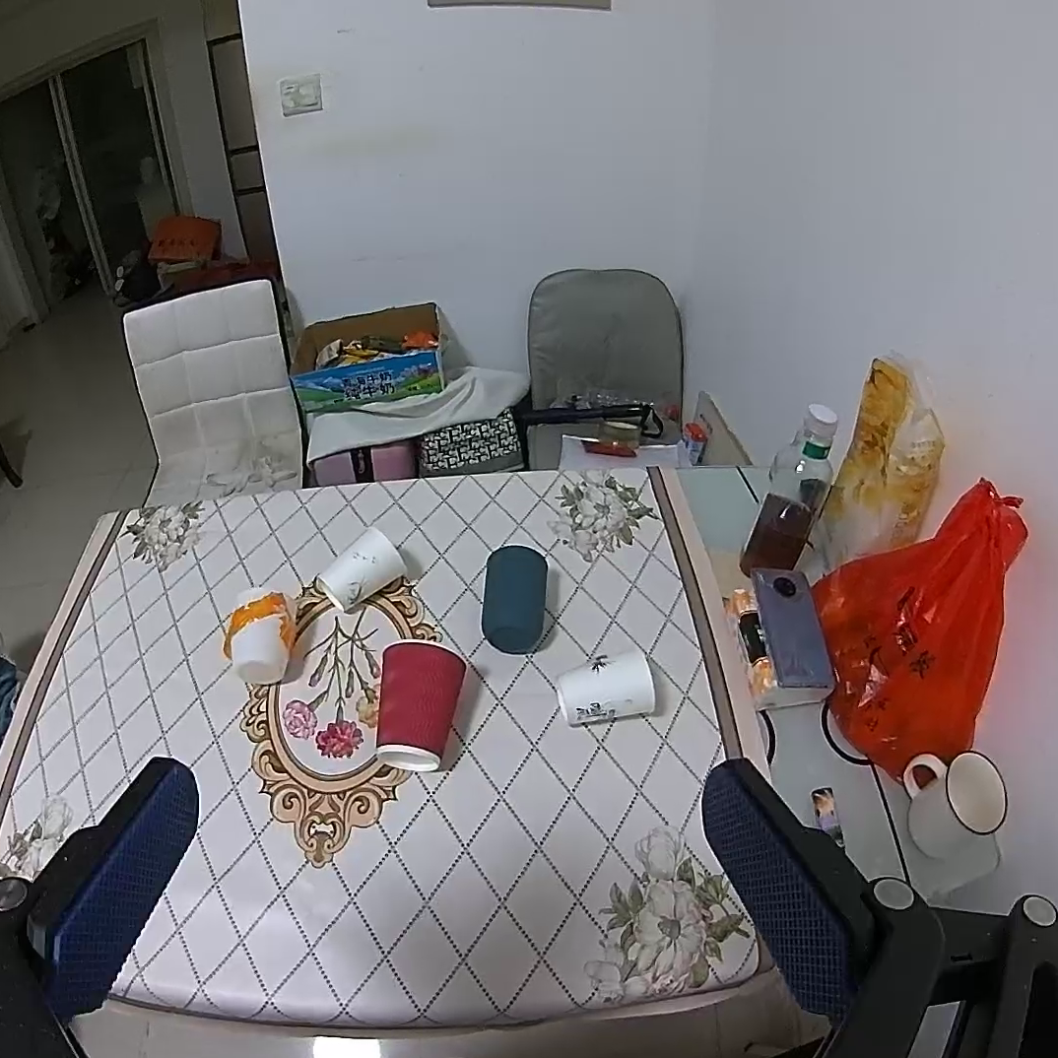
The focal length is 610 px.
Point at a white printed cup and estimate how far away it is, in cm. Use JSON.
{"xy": [604, 691], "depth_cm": 56.8}
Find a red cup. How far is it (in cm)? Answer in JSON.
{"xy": [424, 677], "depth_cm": 56.9}
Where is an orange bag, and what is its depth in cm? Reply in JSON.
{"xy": [910, 619], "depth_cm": 43.2}
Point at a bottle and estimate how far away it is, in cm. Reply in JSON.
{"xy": [801, 472], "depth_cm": 57.7}
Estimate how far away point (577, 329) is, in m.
1.35
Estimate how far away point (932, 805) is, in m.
0.41
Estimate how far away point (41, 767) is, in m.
0.57
